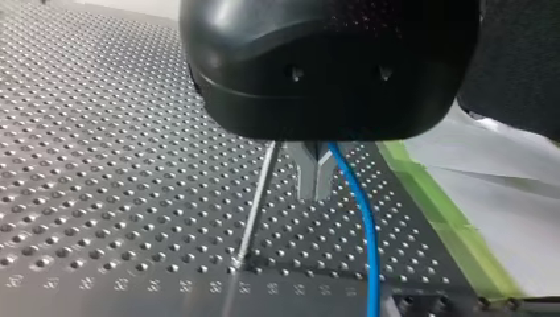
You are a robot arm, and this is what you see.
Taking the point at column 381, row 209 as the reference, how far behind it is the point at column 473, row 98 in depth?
roughly 431 millimeters

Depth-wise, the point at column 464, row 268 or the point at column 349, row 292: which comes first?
the point at column 349, row 292

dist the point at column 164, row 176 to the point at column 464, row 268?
roughly 279 millimeters

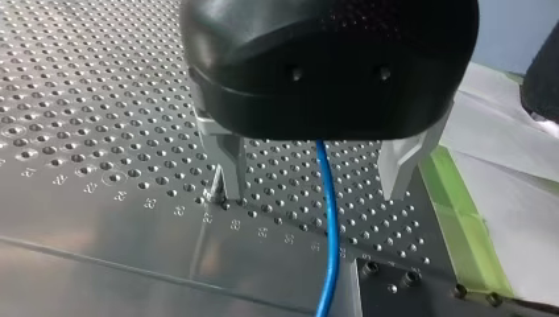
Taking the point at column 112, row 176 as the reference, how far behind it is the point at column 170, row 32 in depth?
roughly 212 millimeters

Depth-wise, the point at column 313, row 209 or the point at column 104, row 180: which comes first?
the point at column 104, row 180

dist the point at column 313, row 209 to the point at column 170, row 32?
roughly 313 millimeters

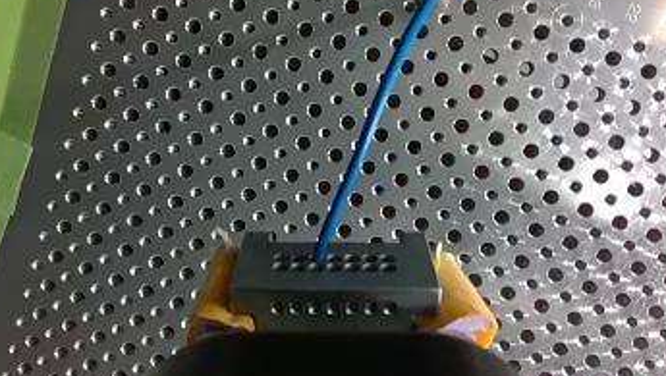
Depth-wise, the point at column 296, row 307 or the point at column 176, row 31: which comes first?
the point at column 296, row 307

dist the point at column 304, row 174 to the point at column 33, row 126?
roughly 165 millimeters

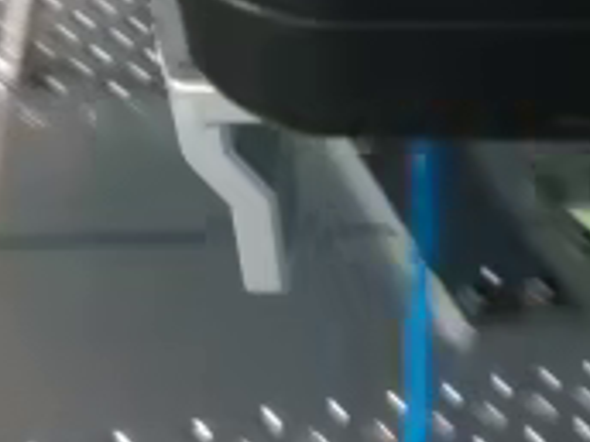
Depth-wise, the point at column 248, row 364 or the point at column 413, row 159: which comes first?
the point at column 248, row 364

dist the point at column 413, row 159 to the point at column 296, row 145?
roughly 45 millimeters

